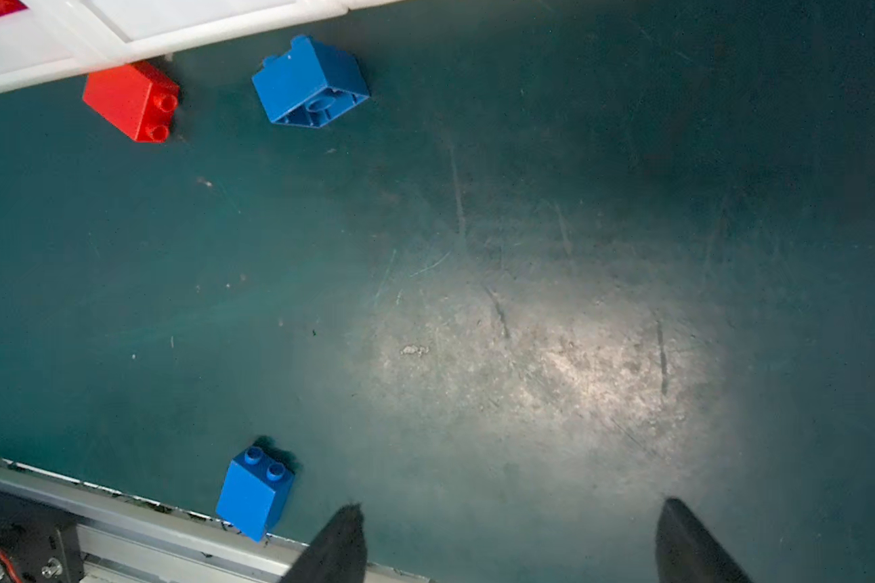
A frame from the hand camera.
Were the small red plastic brick at pixel (129,92) swapped with the blue plastic brick at pixel (310,84), would the small red plastic brick at pixel (129,92) move toward the left side of the frame?
Answer: No.
From the camera's view, which side of the small red plastic brick at pixel (129,92) faces away from the blue plastic brick at pixel (310,84), left or right, so a sideways reach there won't hit the blue plastic brick at pixel (310,84)?
Answer: Left.
